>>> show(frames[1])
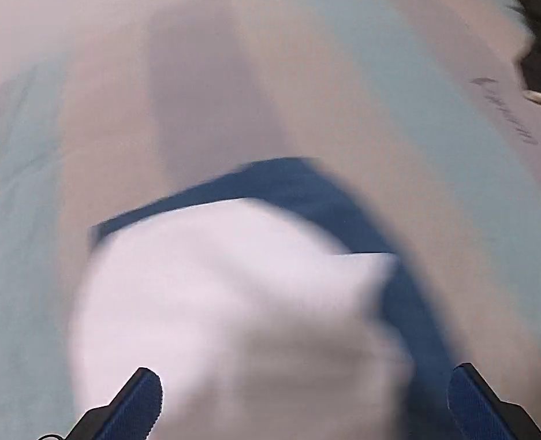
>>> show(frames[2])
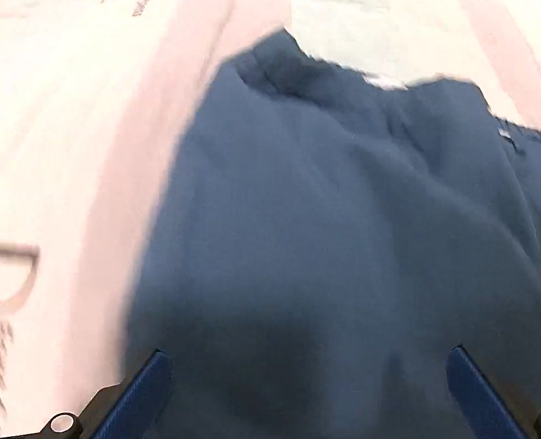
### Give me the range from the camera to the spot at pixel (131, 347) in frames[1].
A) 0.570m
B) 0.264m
B

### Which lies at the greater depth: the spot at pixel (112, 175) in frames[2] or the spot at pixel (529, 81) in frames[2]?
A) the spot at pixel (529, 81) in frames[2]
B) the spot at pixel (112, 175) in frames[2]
A

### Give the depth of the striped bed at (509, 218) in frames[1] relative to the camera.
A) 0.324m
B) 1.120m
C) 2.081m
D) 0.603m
A

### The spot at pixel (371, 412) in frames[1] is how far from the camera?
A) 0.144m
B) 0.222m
B

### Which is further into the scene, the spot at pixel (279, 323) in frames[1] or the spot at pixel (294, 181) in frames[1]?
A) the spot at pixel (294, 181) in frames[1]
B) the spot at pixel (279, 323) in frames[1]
A

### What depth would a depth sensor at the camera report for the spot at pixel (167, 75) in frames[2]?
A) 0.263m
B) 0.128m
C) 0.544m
A

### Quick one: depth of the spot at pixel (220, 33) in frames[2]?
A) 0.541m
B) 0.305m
B

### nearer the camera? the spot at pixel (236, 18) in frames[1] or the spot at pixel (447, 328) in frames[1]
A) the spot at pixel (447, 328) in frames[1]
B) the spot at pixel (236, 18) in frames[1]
A

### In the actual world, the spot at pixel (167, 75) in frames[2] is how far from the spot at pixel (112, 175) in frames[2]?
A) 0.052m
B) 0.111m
B

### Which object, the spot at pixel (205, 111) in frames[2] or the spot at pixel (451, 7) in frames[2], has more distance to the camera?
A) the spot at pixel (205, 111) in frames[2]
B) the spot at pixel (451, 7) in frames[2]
B

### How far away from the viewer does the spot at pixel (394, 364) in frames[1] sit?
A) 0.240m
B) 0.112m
A

